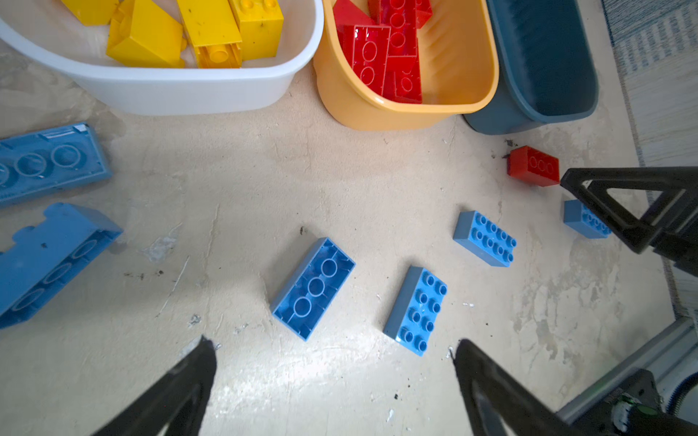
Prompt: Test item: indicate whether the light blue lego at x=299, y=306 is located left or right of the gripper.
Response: left

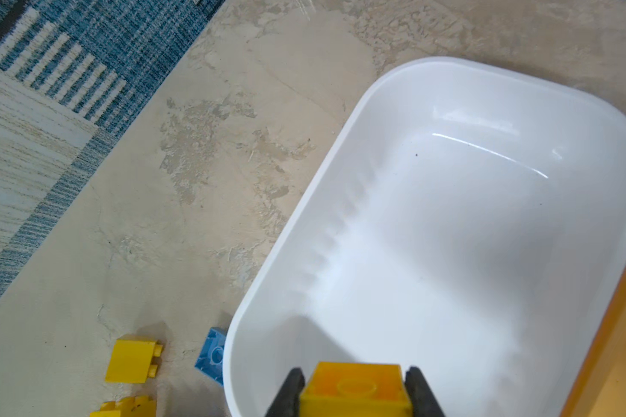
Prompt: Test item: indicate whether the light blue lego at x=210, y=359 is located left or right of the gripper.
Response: left

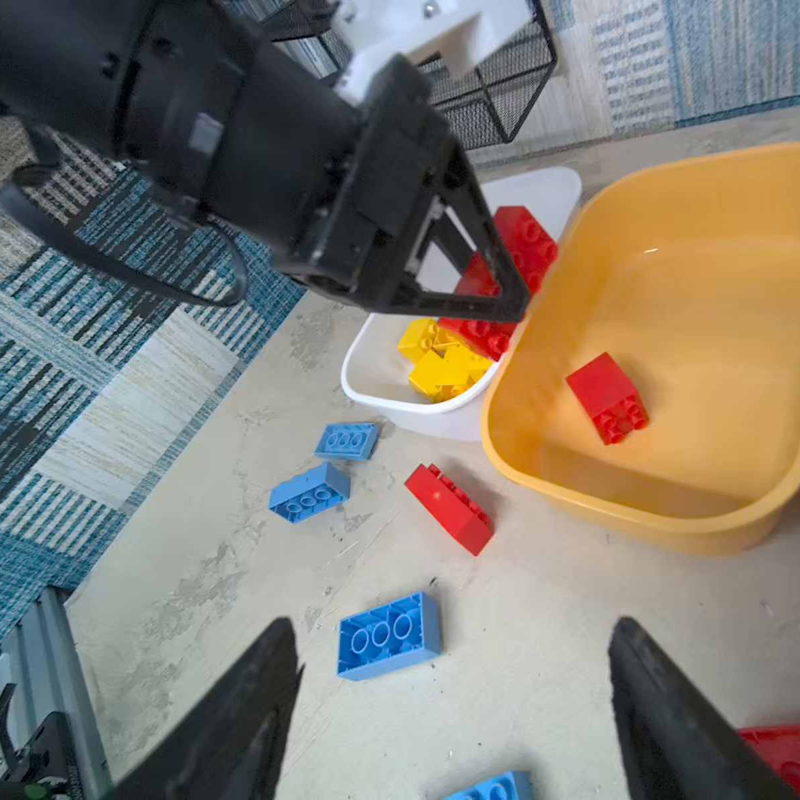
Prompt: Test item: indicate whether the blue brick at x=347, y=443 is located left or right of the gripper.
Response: left

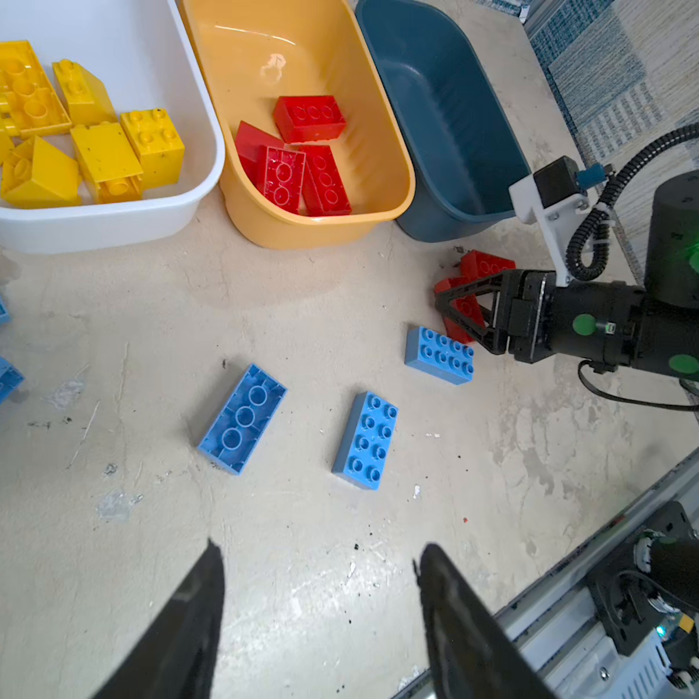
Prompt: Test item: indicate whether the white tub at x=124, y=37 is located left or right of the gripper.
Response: left

